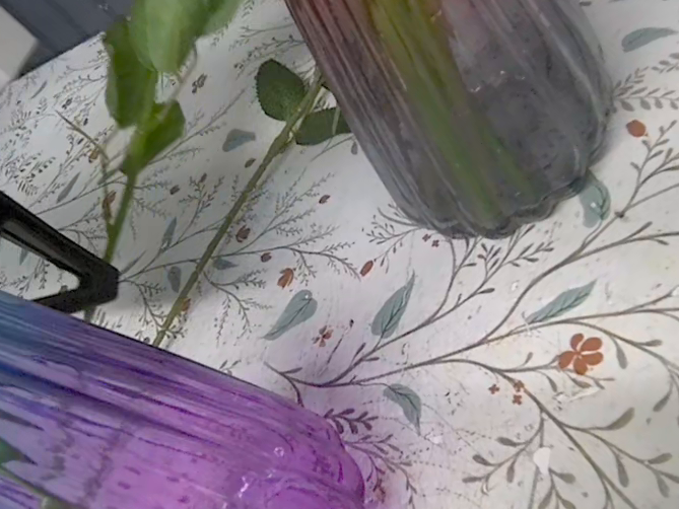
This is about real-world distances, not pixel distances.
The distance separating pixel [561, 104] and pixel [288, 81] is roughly 8.4 inches.
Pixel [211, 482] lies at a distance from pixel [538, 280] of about 5.9 inches.
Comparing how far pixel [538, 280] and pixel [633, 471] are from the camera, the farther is pixel [538, 280].
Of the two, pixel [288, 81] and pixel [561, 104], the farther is pixel [288, 81].
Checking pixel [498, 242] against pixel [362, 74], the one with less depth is pixel [362, 74].
